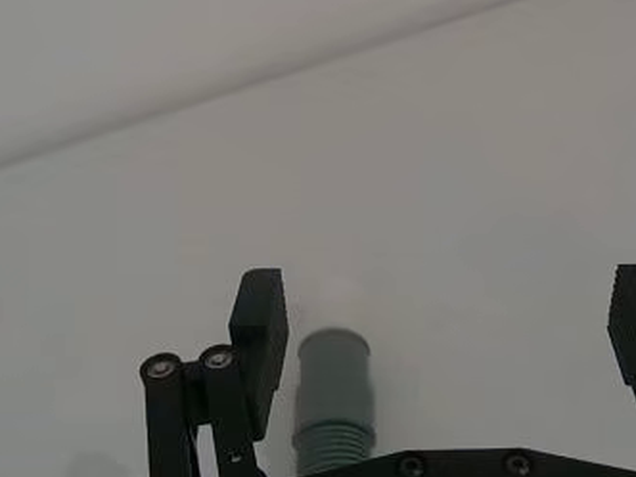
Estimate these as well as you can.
* **camera proximity the grey cuff vs the point at 192,389:** point at 192,389
* **the point at 200,334 z distance from camera (m):** 0.278
* **the point at 131,81 or the point at 198,246 nearer camera:** point at 198,246
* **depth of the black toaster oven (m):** Not found
